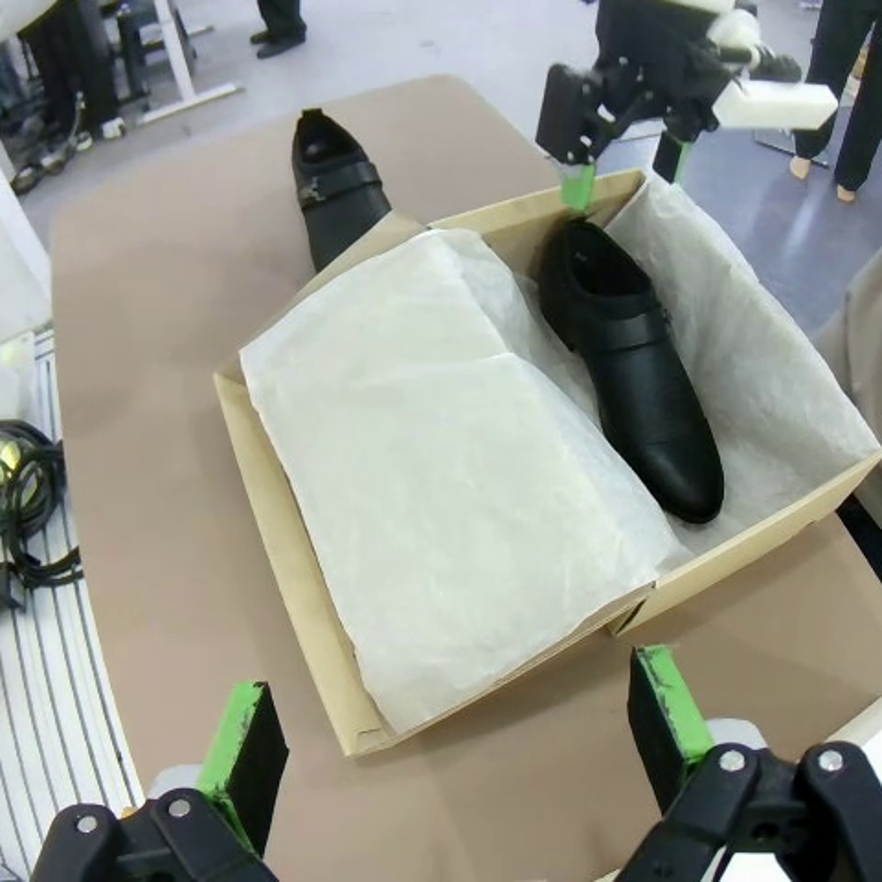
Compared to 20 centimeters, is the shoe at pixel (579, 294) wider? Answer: No.
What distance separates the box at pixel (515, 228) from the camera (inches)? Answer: Looks like 18.6 inches.
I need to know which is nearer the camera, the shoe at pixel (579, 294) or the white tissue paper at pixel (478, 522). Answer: Closer: the white tissue paper
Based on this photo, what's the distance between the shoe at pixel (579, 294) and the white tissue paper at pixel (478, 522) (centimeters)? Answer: Roughly 19.1 centimeters in a straight line.
